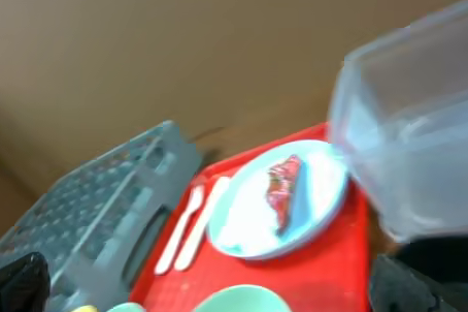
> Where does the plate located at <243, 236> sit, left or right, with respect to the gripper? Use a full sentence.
With respect to the fingers, the plate located at <243, 236> is located on the right.
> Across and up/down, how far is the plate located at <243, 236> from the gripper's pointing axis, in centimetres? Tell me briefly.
The gripper should go 3.9 centimetres right and 19.0 centimetres down.
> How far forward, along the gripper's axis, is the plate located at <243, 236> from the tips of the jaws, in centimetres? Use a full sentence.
Moving straight along its axis, the tool tip reaches the level of the plate located at <243, 236> after 24.5 centimetres.
